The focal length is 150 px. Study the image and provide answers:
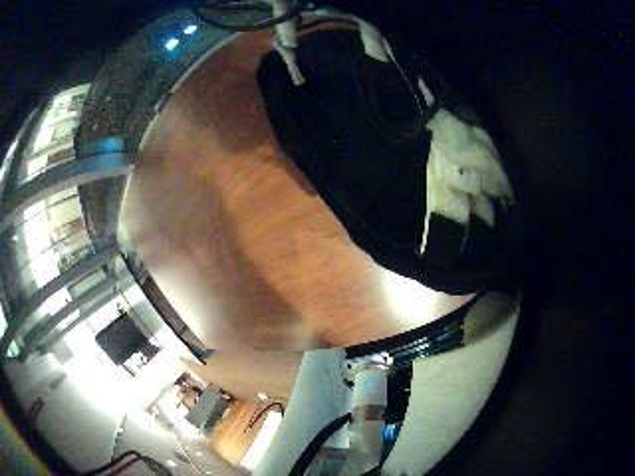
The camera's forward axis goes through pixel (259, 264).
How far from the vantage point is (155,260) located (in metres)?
0.399

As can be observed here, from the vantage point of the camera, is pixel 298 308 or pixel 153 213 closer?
pixel 298 308

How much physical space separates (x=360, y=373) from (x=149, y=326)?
4.608 feet

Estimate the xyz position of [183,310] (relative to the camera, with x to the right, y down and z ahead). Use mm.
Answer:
(-253, 157, 457)

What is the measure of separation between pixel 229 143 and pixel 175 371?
7.475 meters

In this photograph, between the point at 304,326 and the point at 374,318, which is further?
the point at 304,326

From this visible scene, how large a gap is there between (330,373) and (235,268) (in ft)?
3.468

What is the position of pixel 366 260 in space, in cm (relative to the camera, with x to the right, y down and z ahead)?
(14.0, -0.4, 16.8)

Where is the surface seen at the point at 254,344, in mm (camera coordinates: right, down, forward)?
(-9, 211, 361)

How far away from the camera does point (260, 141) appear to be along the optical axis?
0.512 ft

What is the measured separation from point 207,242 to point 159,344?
1.589 meters

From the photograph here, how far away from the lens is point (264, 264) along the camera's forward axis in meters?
0.237

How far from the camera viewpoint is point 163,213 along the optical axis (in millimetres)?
291

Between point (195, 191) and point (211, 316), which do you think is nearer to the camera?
point (195, 191)

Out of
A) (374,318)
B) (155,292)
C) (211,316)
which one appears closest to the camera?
(374,318)

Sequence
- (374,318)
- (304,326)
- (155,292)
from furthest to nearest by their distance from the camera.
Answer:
(155,292) → (304,326) → (374,318)

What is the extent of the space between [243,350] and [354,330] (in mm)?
315

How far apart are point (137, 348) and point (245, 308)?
18.061 ft

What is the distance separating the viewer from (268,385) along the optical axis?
2.286 m

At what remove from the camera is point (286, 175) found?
165 millimetres

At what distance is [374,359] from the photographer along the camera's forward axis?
0.275 m

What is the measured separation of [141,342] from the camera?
11.966 ft

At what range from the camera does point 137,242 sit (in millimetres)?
414
